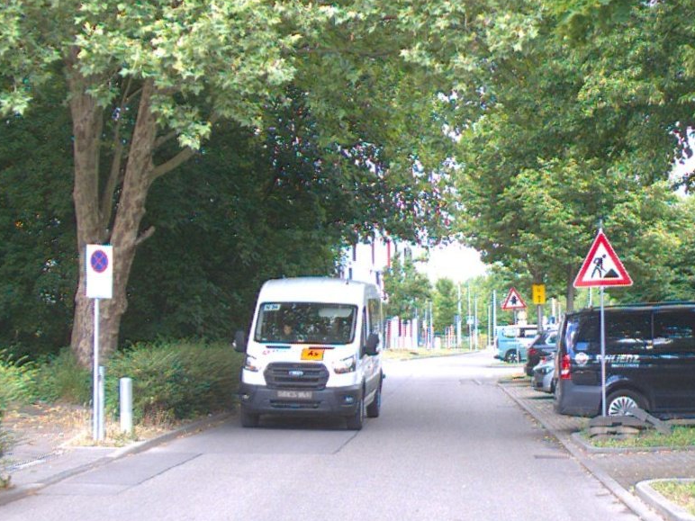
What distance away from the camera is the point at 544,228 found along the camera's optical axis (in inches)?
1792

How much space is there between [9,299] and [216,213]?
538cm

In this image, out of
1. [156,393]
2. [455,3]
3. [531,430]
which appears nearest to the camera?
[455,3]

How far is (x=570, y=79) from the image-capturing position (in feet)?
63.6

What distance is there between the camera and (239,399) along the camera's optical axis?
29.3 meters

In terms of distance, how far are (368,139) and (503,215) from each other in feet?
54.8

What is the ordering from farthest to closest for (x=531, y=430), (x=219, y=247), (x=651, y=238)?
1. (x=651, y=238)
2. (x=219, y=247)
3. (x=531, y=430)

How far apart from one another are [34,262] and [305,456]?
14.2 meters

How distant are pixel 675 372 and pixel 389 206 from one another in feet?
48.8

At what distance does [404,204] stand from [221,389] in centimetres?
1224

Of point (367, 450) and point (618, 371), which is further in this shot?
point (618, 371)

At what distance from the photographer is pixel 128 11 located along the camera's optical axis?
62.7 ft

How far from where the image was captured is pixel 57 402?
25529mm

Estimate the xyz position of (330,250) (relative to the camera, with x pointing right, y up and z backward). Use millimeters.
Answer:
(-441, 252, -40659)

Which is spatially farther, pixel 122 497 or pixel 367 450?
pixel 367 450

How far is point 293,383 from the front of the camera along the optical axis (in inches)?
944

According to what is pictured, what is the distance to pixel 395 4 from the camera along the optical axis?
65.7ft

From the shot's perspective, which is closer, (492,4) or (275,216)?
(492,4)

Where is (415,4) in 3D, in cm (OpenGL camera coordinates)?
(93, 330, -1992)

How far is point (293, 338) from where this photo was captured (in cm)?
2441

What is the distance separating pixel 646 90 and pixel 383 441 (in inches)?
260

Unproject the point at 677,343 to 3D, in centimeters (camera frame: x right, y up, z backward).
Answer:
(507, -121, -2200)

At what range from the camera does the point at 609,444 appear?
1846cm
